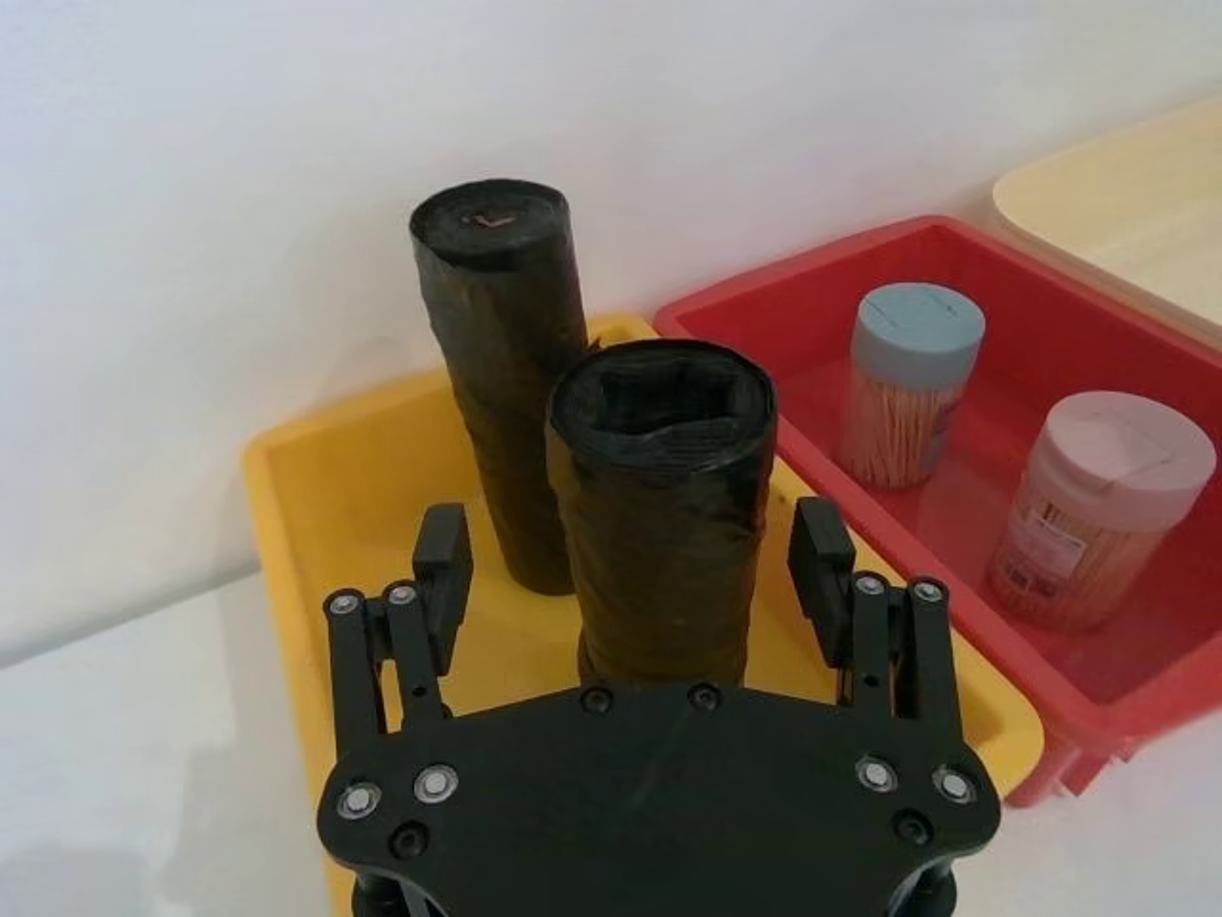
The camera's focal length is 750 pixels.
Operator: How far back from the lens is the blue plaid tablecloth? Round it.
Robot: I'd need a view that shows the blue plaid tablecloth, and this one doesn't.
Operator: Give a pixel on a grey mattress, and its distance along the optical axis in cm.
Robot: I can't find the grey mattress in this picture.
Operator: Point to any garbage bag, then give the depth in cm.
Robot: (659, 518), 15 centimetres
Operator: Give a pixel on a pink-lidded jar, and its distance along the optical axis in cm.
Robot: (1108, 507), 24 centimetres
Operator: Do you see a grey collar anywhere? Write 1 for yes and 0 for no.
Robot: 0
